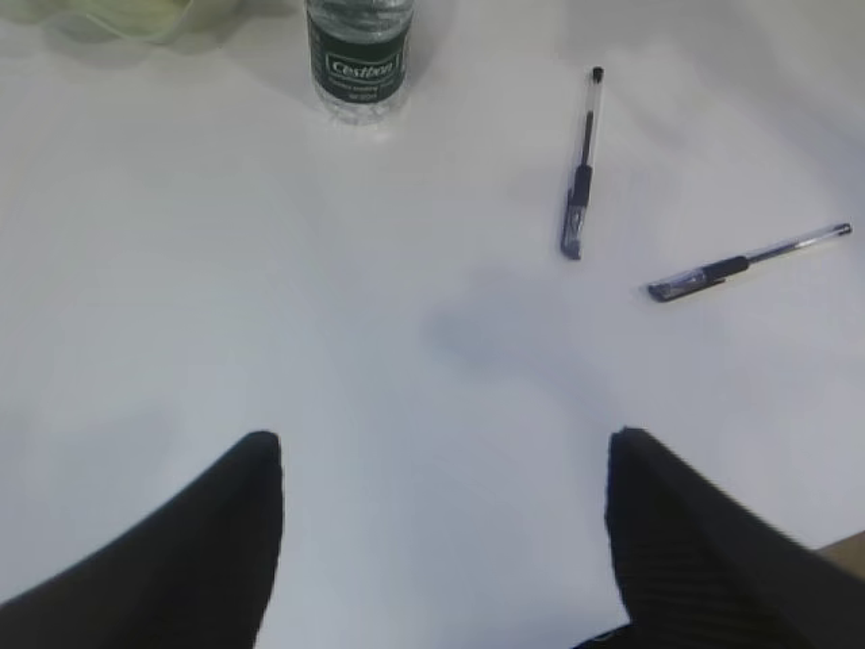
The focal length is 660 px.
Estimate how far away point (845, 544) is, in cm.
37.4
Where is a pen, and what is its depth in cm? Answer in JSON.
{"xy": [710, 276], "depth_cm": 41.5}
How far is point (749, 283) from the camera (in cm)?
42.4
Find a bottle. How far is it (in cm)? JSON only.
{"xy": [358, 37], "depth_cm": 36.1}
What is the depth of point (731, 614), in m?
0.07
